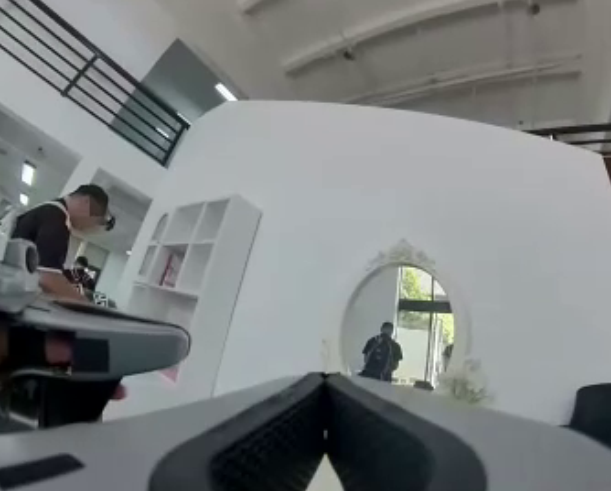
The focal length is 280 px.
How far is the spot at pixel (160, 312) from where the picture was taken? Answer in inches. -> About 72 in.
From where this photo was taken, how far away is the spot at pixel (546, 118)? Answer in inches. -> About 157 in.
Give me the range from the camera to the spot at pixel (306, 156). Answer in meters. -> About 1.78 m.
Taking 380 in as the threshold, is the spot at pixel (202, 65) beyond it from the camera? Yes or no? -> No.
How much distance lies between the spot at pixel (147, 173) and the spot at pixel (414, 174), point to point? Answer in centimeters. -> About 323 cm.
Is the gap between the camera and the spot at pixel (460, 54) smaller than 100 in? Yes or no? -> No.
